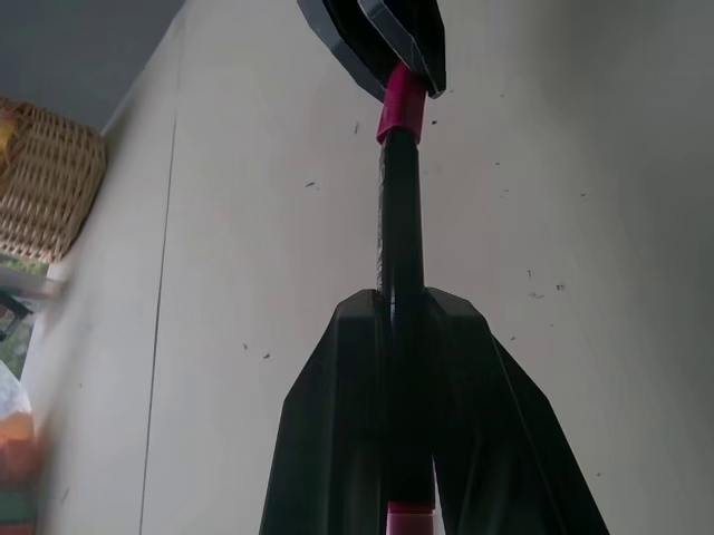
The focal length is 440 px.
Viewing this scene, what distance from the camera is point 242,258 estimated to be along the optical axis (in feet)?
0.72

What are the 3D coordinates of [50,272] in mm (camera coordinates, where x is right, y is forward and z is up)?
(-352, 500, -4)

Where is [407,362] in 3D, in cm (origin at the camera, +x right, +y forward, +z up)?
(0.9, 8.0, -1.7)

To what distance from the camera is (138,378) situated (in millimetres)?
265

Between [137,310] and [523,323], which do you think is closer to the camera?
[523,323]

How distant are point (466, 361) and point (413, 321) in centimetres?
1.8

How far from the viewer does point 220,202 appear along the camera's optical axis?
0.26m

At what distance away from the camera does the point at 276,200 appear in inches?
8.46

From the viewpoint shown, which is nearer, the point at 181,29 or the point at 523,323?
the point at 523,323

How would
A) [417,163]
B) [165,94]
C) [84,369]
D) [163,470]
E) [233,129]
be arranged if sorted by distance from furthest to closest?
[165,94]
[84,369]
[233,129]
[163,470]
[417,163]

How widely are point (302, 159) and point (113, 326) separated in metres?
0.21

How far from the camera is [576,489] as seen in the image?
0.06 m

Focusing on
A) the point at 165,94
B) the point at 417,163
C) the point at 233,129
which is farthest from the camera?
the point at 165,94

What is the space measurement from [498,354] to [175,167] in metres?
0.32

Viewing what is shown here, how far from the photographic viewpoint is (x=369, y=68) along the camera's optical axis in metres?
0.11

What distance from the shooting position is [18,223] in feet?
1.45

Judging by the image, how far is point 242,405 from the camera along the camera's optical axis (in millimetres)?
182

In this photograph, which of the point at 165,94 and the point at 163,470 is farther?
the point at 165,94

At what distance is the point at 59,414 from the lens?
34.9cm

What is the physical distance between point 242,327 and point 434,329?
141mm

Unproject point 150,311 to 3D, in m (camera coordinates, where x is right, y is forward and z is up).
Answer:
(-0.134, 0.284, -0.027)

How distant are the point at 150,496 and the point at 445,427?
20.6 centimetres

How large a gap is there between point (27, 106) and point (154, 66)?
0.14 meters
